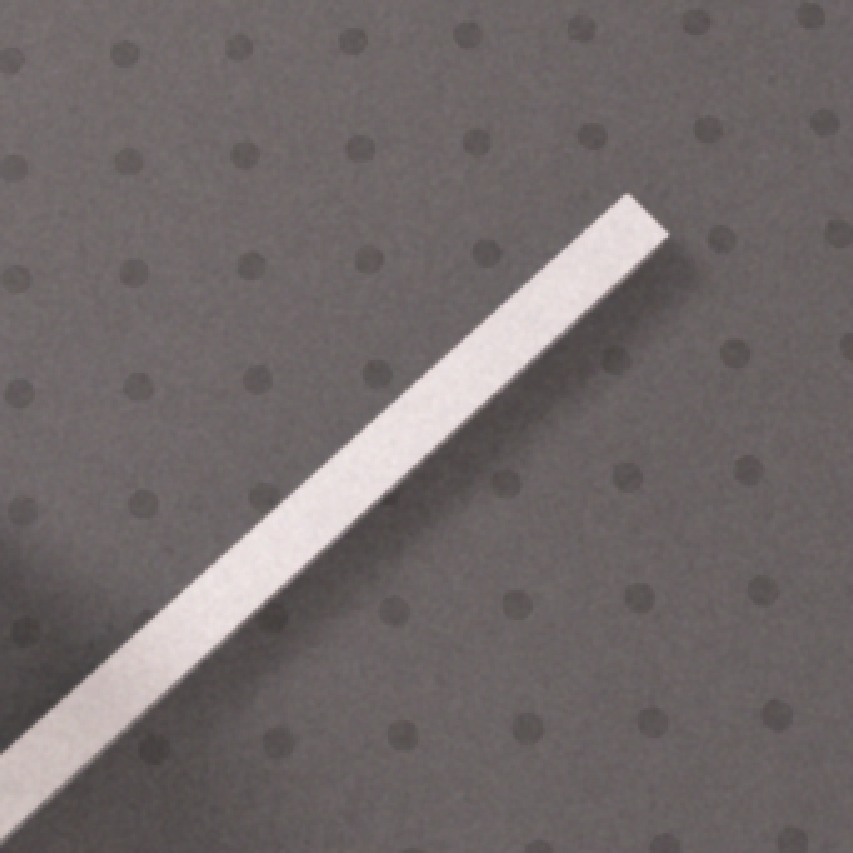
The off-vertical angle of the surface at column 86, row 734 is 90 degrees.
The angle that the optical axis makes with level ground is 76 degrees.
